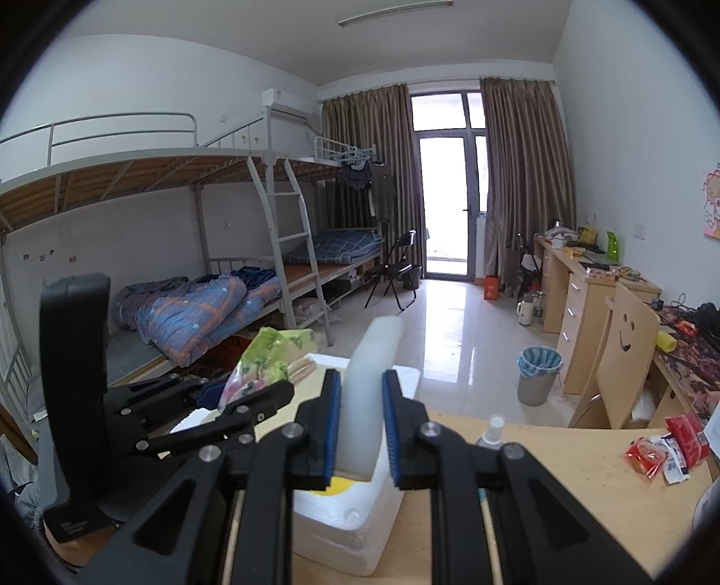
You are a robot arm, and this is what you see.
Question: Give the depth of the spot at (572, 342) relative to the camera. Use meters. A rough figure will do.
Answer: 1.2 meters.

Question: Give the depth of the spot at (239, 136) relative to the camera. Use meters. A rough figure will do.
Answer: 2.3 meters.

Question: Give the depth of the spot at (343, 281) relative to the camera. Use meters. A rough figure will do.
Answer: 3.1 meters.

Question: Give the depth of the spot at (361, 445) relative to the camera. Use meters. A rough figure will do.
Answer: 0.1 meters.

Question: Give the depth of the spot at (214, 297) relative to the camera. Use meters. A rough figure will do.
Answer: 1.3 meters.

